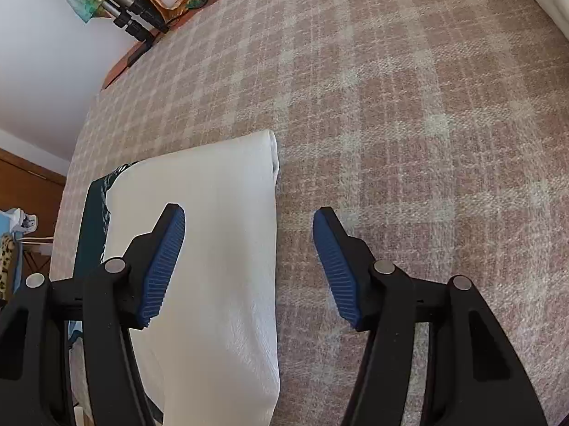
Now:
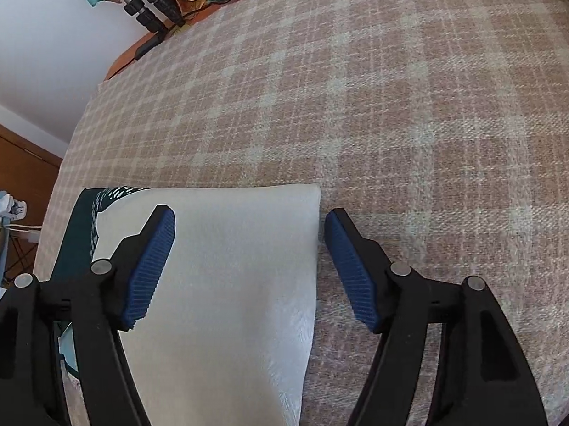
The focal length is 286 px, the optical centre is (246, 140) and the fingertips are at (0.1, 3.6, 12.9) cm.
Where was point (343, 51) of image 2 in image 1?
[291, 31]
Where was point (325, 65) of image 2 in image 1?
[277, 43]
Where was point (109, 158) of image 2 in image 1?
[114, 152]
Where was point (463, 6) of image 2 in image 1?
out of view
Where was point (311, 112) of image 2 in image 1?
[268, 79]
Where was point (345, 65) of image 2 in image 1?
[292, 41]
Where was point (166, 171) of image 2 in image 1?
[163, 147]
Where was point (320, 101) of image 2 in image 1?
[275, 70]
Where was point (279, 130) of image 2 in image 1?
[246, 97]
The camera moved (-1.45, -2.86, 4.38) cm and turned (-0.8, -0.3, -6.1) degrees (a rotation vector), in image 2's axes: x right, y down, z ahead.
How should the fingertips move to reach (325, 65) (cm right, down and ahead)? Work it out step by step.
Match in image 1: (277, 43)
Lens distortion: small
With the camera's turn undone = (277, 43) rotated by (0.8, 0.3, 6.1) degrees = (289, 42)
Parallax in x = 289 - 325 = -36 px
Pixels from centre = 289 - 246 = 43 px
Depth = (focal length * move right - pixels from centre * move ahead) / parallax = (286 * (-1.45) - 43 * 4.38) / (-36) = (-414.7 - 188.34) / (-36) = -603.04 / (-36) = 16.8 cm
Right of the camera: about 4.9 cm
Down from the camera: about -4.7 cm
From the fingertips = (right, down, depth) - fingertips = (4.9, -4.7, 16.8) - (0.1, 3.6, 12.9) = (4.8, -8.3, 3.9) cm
Between the fingers? no
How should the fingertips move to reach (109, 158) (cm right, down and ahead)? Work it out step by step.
Match in image 1: (114, 152)
Lens distortion: too large to triangulate
Depth: about 30.1 cm
Right of the camera: about -15.7 cm
Down from the camera: about 2.0 cm
From the fingertips = (right, down, depth) - fingertips = (-15.7, 2.0, 30.1) - (0.1, 3.6, 12.9) = (-15.8, -1.6, 17.2) cm
Between the fingers? no
